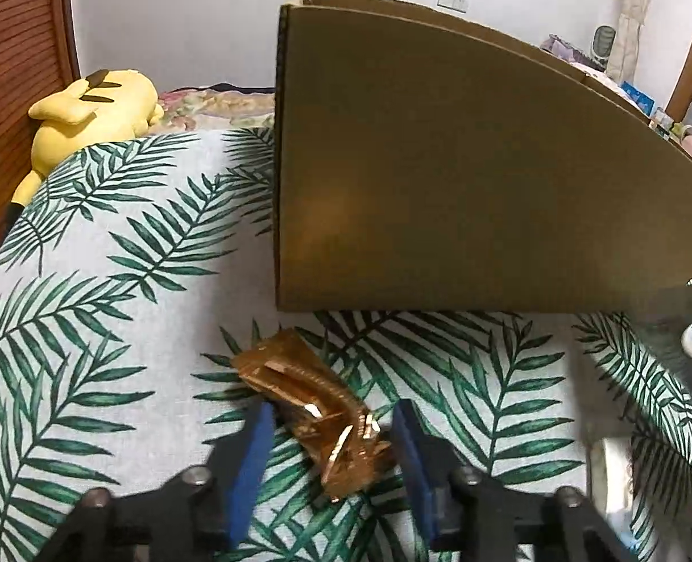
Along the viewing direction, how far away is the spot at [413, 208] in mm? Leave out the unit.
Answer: 116
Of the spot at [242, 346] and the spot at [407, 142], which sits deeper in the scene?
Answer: spot at [242, 346]
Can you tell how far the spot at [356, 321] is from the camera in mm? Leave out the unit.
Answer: 159
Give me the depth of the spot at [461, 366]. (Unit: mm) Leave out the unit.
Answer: 152
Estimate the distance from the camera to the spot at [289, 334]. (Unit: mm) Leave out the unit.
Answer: 137
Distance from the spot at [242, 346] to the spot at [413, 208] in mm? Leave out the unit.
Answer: 89
